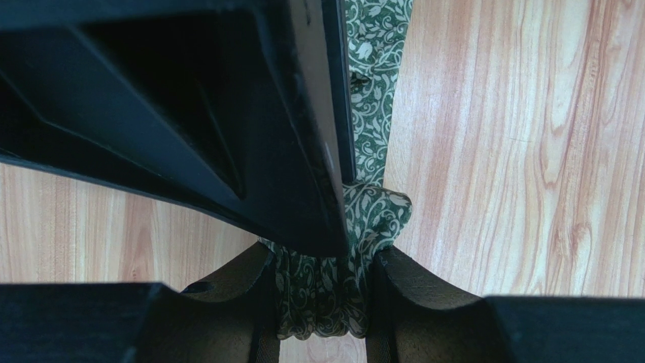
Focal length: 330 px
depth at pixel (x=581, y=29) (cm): 14.3
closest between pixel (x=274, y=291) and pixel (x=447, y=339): pixel (x=447, y=339)
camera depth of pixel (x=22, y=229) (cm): 16.5
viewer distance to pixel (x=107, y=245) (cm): 16.3
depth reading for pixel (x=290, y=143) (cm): 6.4
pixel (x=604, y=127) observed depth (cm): 14.5
